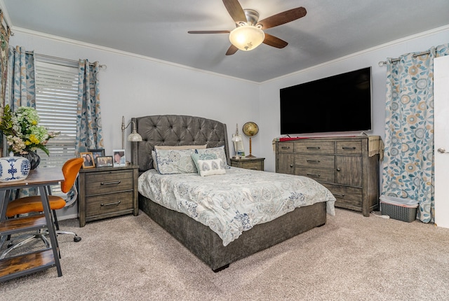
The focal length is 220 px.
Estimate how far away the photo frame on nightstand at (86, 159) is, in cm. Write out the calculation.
Endpoints: (87, 151), (87, 168)
True span ≈ 21.2 cm
Span in the image = 168 - 151 = 17 px
Depth = focal length * true span / span in the image = 220 * 21.2 / 17 = 274.4 cm
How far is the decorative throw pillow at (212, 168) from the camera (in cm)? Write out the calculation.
Endpoints: (197, 168), (224, 166)
True span ≈ 36.5 cm
Span in the image = sqrt((224 - 197)^2 + (168 - 166)^2) = 27 px
Depth = focal length * true span / span in the image = 220 * 36.5 / 27 = 297.4 cm
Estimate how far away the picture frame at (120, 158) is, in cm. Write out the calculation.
Endpoints: (119, 149), (119, 166)
True span ≈ 23.9 cm
Span in the image = 166 - 149 = 17 px
Depth = focal length * true span / span in the image = 220 * 23.9 / 17 = 309.3 cm
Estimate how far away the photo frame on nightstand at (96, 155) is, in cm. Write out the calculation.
Endpoints: (87, 151), (104, 151)
True span ≈ 22.9 cm
Span in the image = 104 - 87 = 17 px
Depth = focal length * true span / span in the image = 220 * 22.9 / 17 = 296.4 cm
